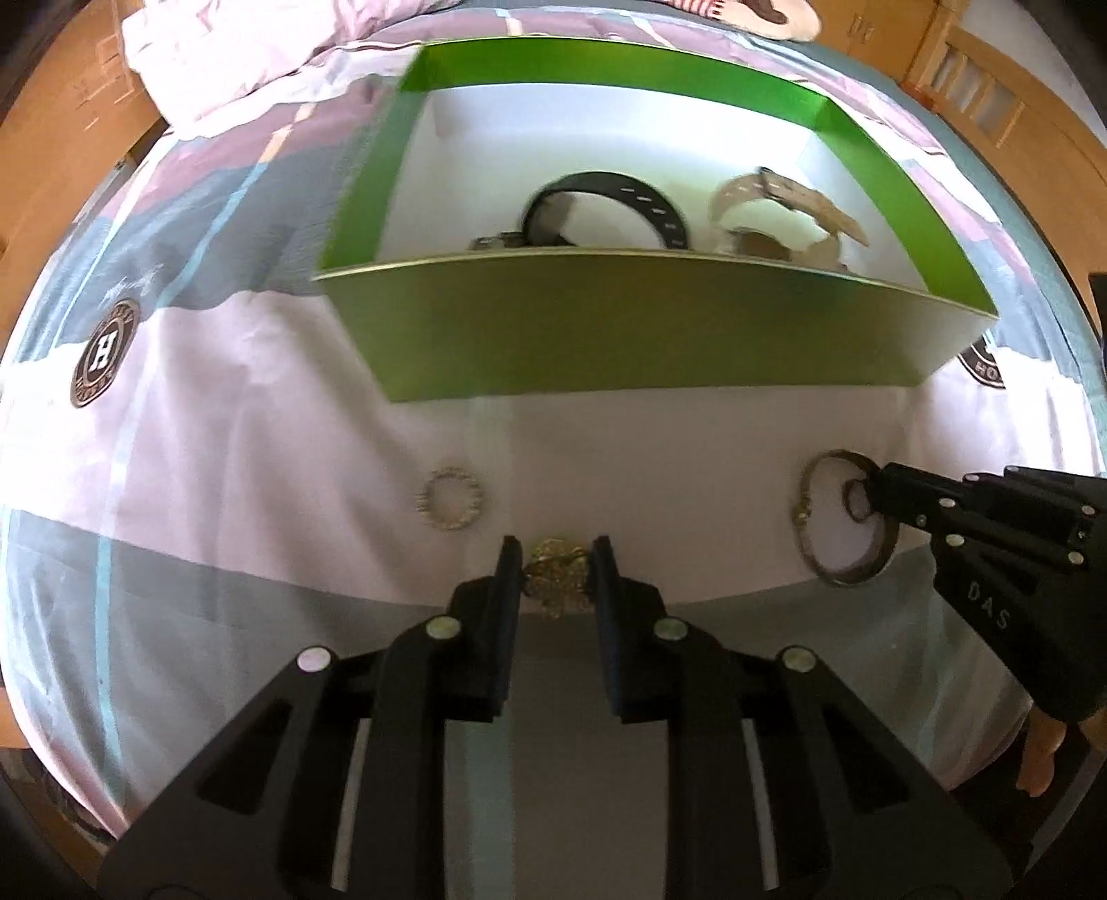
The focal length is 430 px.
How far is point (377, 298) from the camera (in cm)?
9.8
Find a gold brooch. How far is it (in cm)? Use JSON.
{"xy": [559, 574], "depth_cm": 12.5}
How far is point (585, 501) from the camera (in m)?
0.144
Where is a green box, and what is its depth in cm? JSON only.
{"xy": [657, 333], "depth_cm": 12.5}
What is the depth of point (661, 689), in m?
0.065
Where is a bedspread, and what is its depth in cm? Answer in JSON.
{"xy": [207, 443], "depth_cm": 14.0}
